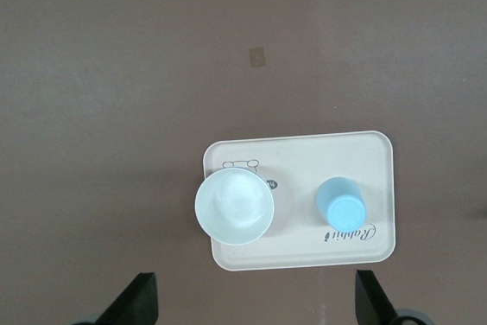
Prompt: Would a move to the left bring the gripper in line with the tray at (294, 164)? Reply YES or NO.
Response: NO

Prompt: Would a move to the left bring the gripper in line with the light blue cup? Reply YES or NO.
Response: NO

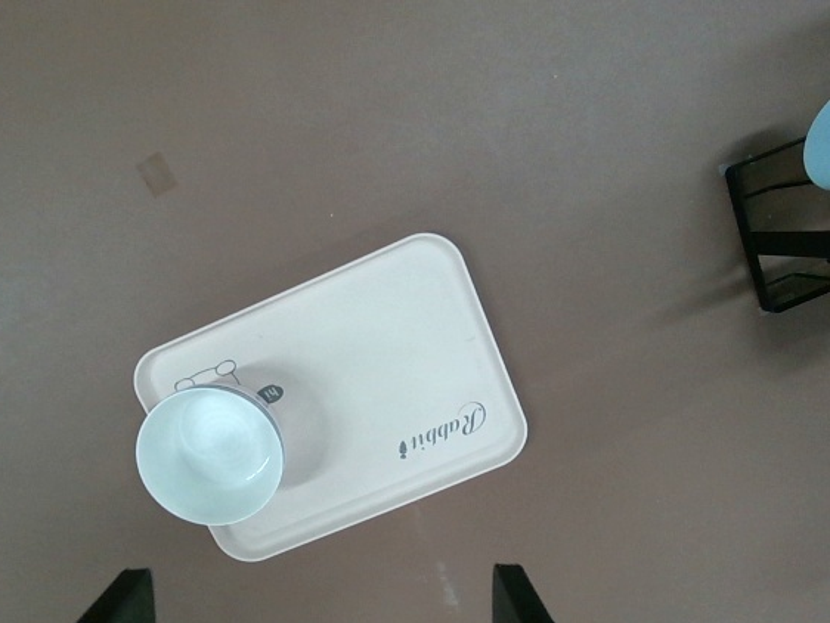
Prompt: Would a move to the left bring the gripper in line with the cup at (211, 449)? Reply YES or NO.
Response: YES

